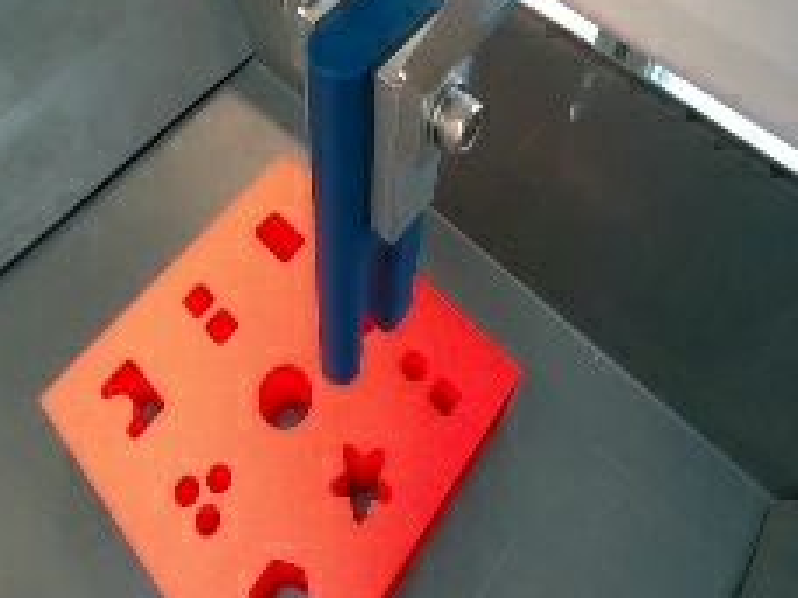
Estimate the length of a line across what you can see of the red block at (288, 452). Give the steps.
Physical size ≈ 22.8 cm
Edges: (136, 300), (403, 567)
Size in pixels = √((403 - 136)² + (567 - 300)²) = 378 px
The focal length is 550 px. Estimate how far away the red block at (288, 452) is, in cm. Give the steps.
Depth = focal length · physical size / size in pixels = 550 · 22.8 / 378 = 33.2 cm
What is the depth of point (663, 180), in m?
0.354
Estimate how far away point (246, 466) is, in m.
0.338
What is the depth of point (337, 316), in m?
0.165
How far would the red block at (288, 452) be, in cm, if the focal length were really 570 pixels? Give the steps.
Depth = focal length · physical size / size in pixels = 570 · 22.8 / 378 = 34.4 cm
